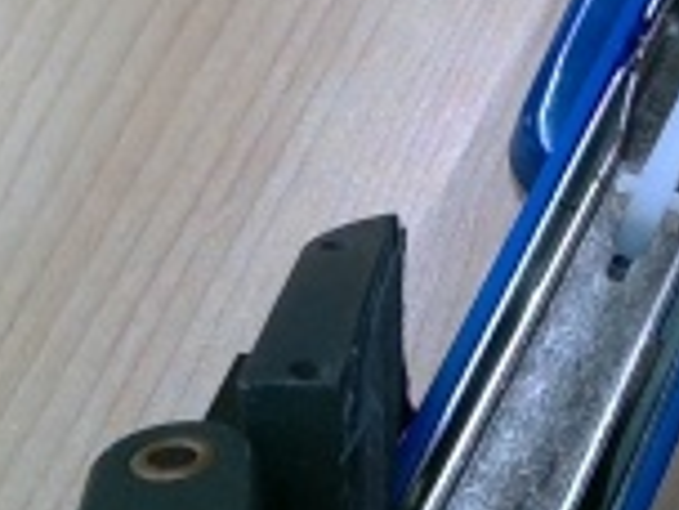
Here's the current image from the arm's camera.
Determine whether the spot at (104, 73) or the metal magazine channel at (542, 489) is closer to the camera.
the metal magazine channel at (542, 489)

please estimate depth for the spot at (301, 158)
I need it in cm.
approximately 15.0cm

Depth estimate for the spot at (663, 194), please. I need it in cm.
approximately 10.1cm

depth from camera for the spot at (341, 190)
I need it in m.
approximately 0.147m

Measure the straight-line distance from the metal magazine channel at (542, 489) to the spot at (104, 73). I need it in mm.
approximately 100mm

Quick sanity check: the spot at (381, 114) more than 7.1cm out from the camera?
yes

